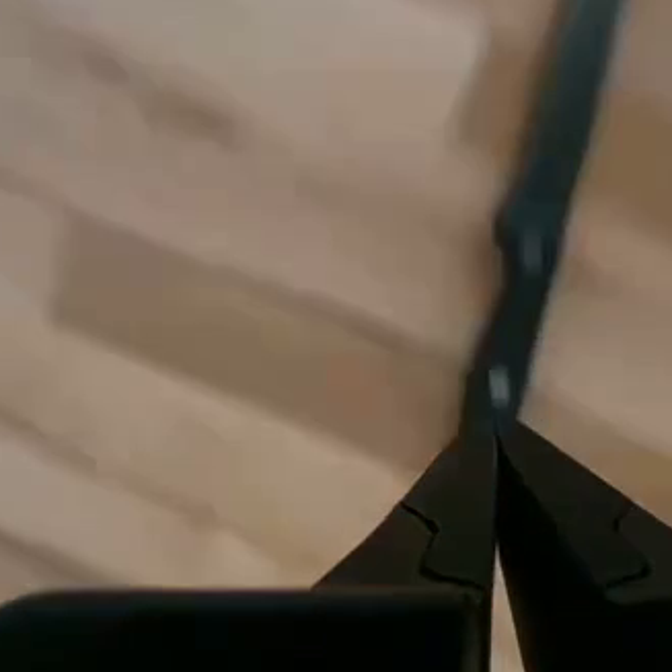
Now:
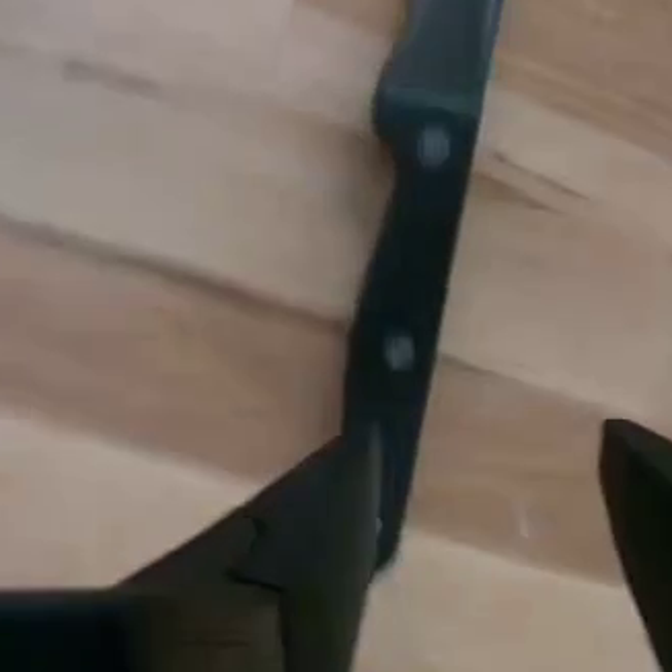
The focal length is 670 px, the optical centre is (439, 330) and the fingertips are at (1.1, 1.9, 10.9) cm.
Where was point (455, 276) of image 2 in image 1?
[544, 333]
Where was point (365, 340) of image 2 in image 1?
[477, 377]
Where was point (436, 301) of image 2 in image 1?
[527, 347]
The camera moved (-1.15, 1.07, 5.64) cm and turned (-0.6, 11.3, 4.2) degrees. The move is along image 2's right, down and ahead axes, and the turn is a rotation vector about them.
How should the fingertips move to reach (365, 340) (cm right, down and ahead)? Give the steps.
Match in image 1: (477, 377)
Lens distortion: small
Corrected for the turn = (477, 377) rotated by (0.6, -11.3, -4.2) degrees = (347, 372)
Parallax in y = 372 - 340 = 32 px
Pixels from centre = 372 - 330 = 42 px
Depth = (focal length × move down - pixels from centre × move ahead) / parallax = (670 × 1.07 - 42 × 5.64) / 32 = (716.9 - 236.88) / 32 = 480.02 / 32 = 15.0 cm
Right of the camera = (x - centre x) × depth / focal length = (365 - 439) × 15.0 / 670 = -1.7 cm
Down from the camera = (y - centre y) × depth / focal length = (340 - 330) × 15.0 / 670 = 0.2 cm
Offset = (right, down, depth) - fingertips = (-1.7, 0.2, 15.0) - (1.1, 1.9, 10.9) = (-2.8, -1.7, 4.1) cm
Between the fingers? no
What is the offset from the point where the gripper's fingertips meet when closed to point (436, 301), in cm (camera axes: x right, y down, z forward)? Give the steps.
Match in image 1: (527, 347)
Lens distortion: small
Corrected for the turn = (527, 347) rotated by (0.6, -11.3, -4.2) degrees = (395, 338)
Parallax in x = 395 - 436 = -41 px
Pixels from centre = 395 - 439 = -44 px
Depth = (focal length × move right - pixels from centre × move ahead) / parallax = (670 × (-1.15) - (-44) × 5.64) / (-41) = (-770.5 - (-248.16)) / (-41) = -522.34 / (-41) = 12.7 cm
Right of the camera = (x - centre x) × depth / focal length = (436 - 439) × 12.7 / 670 = -0.1 cm
Down from the camera = (y - centre y) × depth / focal length = (301 - 330) × 12.7 / 670 = -0.5 cm
Offset = (right, down, depth) - fingertips = (-0.1, -0.5, 12.7) - (1.1, 1.9, 10.9) = (-1.2, -2.4, 1.8) cm
Between the fingers? no
